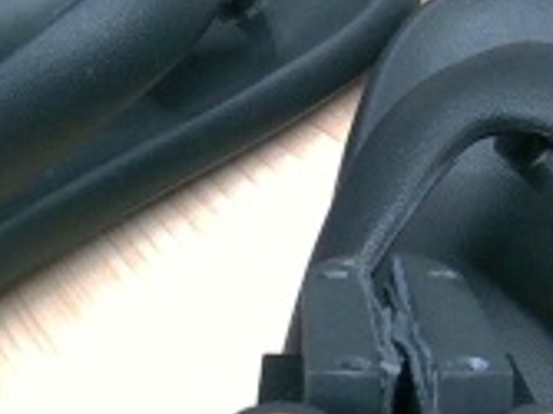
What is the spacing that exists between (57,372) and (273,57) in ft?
0.332

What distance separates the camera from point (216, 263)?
0.634 ft

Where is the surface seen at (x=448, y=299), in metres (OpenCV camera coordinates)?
(0.021, 0.012, 0.087)

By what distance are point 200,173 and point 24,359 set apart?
0.223 feet

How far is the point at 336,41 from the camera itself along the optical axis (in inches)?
7.86

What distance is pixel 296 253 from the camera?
18.9 centimetres

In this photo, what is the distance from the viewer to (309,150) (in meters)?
0.206

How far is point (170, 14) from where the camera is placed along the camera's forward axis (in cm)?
17.2

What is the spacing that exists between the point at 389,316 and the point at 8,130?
10.9 cm

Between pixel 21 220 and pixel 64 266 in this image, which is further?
pixel 64 266

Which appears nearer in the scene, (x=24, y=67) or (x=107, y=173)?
(x=24, y=67)

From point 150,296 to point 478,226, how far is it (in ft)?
0.295

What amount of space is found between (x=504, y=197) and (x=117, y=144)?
0.321ft

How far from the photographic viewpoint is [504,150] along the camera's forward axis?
14.9cm

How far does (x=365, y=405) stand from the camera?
0.076 meters

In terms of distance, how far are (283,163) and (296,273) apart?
0.116 ft

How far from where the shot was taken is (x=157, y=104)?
0.195 metres

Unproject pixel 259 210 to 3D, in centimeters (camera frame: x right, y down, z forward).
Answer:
(-0.4, 0.1, 19.9)

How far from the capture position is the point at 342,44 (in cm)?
20.0

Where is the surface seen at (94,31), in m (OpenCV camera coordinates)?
(-0.040, -0.038, 0.167)
